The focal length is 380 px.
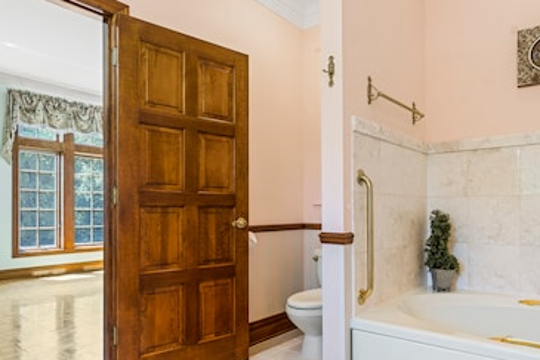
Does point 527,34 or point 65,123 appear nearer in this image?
point 527,34

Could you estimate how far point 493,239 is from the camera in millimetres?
2213

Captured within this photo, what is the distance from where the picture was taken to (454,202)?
2.39 meters

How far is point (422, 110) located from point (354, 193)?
1.09 m

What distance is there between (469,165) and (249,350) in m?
1.94

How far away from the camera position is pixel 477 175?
2.32 m

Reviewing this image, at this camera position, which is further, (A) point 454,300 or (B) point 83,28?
(B) point 83,28

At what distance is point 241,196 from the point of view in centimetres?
251

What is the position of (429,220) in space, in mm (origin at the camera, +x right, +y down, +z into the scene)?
(1107, 281, 2480)

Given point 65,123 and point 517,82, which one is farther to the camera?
point 65,123

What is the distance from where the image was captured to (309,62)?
11.0ft

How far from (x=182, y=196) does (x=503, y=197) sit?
1943 millimetres

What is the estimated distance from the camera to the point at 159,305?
6.96 ft

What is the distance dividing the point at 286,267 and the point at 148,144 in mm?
1504

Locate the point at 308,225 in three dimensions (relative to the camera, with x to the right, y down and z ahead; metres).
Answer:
(0.35, 0.41, 3.25)

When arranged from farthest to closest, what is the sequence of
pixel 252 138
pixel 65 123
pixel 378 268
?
pixel 65 123
pixel 252 138
pixel 378 268

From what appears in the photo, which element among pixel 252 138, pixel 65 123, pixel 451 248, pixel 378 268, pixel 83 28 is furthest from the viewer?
pixel 65 123

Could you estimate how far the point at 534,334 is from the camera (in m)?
1.84

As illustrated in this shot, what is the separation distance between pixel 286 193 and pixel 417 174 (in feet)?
3.59

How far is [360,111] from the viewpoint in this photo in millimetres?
1948

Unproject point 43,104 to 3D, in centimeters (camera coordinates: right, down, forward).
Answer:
(-300, -97, 562)

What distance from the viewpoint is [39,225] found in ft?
18.7

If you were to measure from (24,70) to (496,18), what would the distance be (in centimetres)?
518
